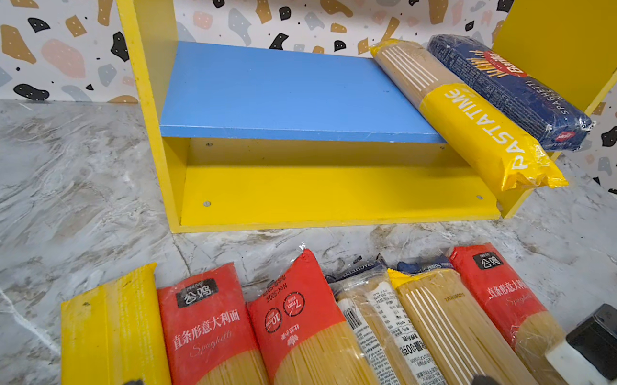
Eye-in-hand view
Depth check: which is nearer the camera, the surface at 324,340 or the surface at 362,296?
The surface at 324,340.
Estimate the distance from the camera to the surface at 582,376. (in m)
Approx. 0.201 m.
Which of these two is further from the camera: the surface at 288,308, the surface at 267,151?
The surface at 267,151.
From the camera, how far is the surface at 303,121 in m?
Approx. 0.351 m.
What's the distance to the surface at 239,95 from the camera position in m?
Approx. 0.370 m.
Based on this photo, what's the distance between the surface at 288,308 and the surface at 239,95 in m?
Approx. 0.225 m.
